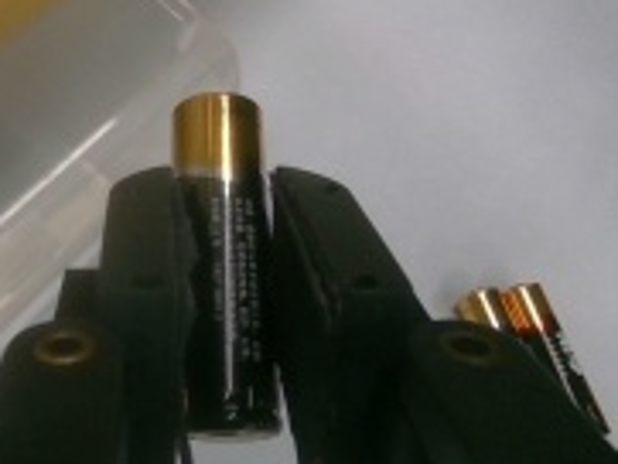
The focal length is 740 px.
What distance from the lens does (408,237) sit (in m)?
0.265

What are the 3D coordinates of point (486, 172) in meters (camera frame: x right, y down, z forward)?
(0.063, -0.022, 0.289)

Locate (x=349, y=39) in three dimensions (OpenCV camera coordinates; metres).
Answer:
(0.015, -0.075, 0.291)

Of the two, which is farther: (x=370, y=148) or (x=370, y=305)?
(x=370, y=148)

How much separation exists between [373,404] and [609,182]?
0.858 ft

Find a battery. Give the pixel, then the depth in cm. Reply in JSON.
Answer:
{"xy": [223, 271], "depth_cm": 9.0}

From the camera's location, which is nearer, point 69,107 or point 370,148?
point 69,107

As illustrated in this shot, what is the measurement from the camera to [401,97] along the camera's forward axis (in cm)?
28.9

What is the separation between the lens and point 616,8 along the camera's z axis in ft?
1.155

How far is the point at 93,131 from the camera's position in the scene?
23.4cm

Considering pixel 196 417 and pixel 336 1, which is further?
pixel 336 1

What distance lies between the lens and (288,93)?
270mm

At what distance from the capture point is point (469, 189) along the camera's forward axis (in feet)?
0.930

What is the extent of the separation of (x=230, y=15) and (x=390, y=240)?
0.102 meters

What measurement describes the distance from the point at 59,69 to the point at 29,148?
0.107ft

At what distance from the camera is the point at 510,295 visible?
0.258 meters

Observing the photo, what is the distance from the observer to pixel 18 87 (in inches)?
9.10

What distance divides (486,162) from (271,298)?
21.4 cm
